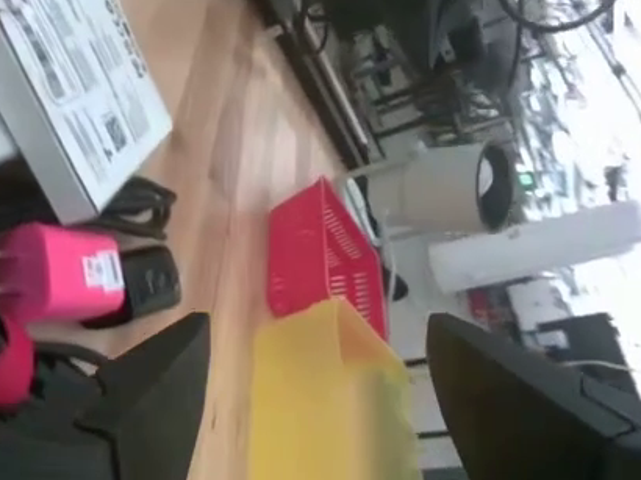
Which way should the white box seen at (39, 22) slide to reach the farther side edge of the photo, right or left?
Answer: right
Which way should the white box seen at (39, 22) slide to get farther from the centre of the photo, left or right?
Answer: left
